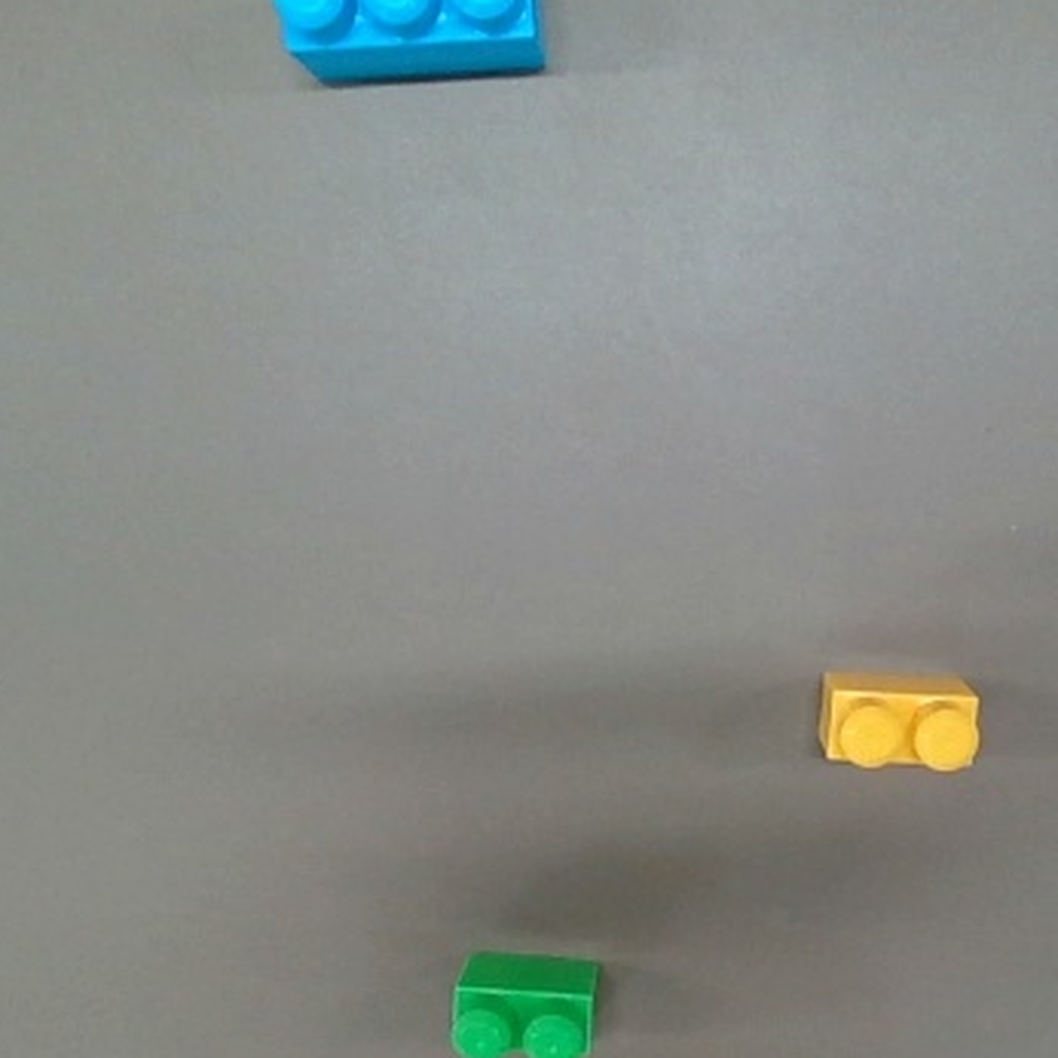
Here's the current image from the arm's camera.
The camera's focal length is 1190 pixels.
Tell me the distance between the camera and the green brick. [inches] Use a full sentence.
The green brick has a depth from the camera of 20.9 inches.
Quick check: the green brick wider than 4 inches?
No
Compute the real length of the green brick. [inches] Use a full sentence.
From one end to the other, the green brick is roughly 2.5 inches.
